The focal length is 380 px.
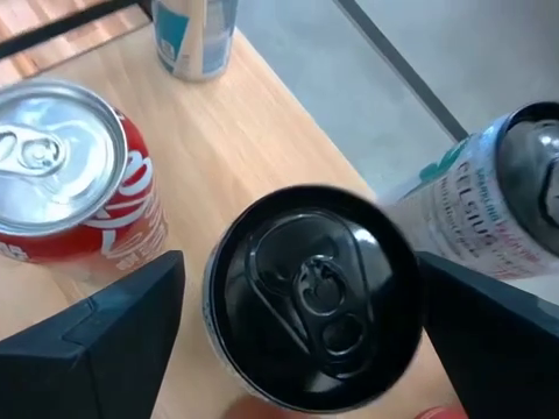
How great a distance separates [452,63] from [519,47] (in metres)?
0.413

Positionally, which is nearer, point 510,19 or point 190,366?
point 190,366

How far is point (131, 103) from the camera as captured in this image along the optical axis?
0.858 feet

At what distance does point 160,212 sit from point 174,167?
84 millimetres

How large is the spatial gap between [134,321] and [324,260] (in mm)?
46

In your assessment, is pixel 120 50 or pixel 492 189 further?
pixel 120 50

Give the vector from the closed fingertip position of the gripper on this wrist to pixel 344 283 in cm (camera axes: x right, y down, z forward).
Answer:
(0.8, 0.1, -1.6)

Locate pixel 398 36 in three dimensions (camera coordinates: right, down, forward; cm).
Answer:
(53.4, -77.4, 168.9)

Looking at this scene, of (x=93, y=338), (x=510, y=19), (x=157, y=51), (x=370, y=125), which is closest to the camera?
(x=93, y=338)

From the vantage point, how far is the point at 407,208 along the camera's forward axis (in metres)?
0.157

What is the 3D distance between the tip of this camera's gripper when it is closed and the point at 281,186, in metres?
0.161

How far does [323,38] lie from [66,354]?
173.2cm

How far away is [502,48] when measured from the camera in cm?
179.3

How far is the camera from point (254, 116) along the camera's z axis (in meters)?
0.279

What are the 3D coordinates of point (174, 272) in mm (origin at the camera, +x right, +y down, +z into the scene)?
(-26, 16, 93)

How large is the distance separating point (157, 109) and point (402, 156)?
1.373 metres

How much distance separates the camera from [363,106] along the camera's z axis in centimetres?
154.1

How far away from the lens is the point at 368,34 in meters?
1.660

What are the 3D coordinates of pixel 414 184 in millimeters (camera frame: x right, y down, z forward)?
(56, -10, 159)

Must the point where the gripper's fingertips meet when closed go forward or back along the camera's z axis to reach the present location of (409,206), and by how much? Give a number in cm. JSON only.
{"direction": "forward", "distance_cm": 4.7}

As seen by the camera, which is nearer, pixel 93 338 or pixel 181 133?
pixel 93 338

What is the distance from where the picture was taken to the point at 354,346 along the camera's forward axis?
90 millimetres

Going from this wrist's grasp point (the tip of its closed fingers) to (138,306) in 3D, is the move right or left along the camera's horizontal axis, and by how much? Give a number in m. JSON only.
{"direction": "left", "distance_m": 0.036}

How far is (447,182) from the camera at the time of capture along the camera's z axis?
5.22 inches

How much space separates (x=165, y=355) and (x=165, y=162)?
184 millimetres

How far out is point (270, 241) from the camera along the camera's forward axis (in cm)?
9.5

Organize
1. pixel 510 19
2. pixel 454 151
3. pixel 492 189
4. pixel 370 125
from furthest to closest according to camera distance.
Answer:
pixel 510 19
pixel 370 125
pixel 454 151
pixel 492 189
